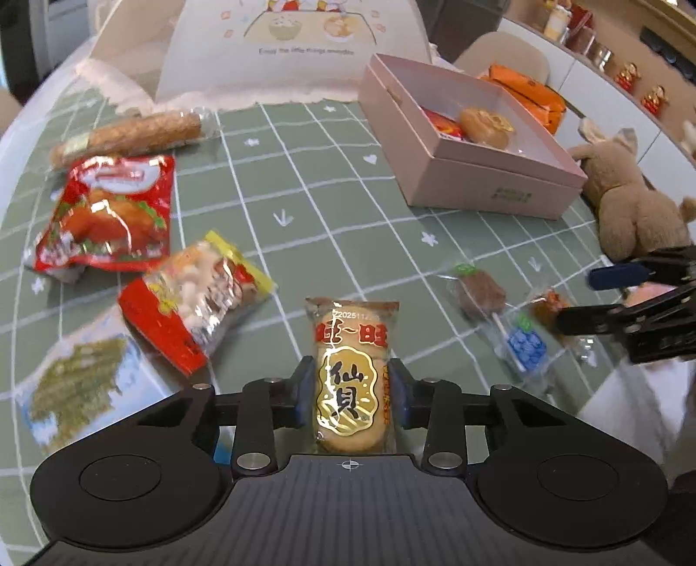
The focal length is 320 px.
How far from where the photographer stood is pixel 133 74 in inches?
12.52

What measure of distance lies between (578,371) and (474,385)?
109mm

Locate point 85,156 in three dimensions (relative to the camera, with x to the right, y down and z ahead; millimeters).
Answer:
(-225, -113, 193)

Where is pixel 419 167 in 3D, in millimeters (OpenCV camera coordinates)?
(55, -92, 233)

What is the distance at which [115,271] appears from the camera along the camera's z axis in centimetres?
17.3

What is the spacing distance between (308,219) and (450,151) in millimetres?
116

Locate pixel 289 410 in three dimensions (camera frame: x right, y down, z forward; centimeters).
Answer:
(-1.8, 3.7, 9.2)

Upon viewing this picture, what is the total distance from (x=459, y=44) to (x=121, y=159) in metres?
1.70

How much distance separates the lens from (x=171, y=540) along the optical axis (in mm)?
35

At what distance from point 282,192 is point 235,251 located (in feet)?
0.26

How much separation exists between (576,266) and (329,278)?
0.26 m

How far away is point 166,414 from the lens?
0.08 meters

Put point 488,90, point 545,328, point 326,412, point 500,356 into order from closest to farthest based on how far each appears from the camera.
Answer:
point 326,412
point 500,356
point 545,328
point 488,90

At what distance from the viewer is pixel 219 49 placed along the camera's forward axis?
0.27 meters

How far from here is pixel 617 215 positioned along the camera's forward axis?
0.937 ft

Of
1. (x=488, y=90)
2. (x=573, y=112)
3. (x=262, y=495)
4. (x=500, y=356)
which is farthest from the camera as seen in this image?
(x=573, y=112)

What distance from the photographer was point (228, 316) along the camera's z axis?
0.16 m

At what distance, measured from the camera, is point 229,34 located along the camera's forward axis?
0.877ft

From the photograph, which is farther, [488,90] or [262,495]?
[488,90]

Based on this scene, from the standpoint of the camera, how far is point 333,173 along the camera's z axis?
0.862 ft

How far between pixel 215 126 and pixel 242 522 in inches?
12.85

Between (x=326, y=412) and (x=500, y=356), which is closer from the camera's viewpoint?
(x=326, y=412)

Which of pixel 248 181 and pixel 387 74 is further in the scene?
pixel 387 74
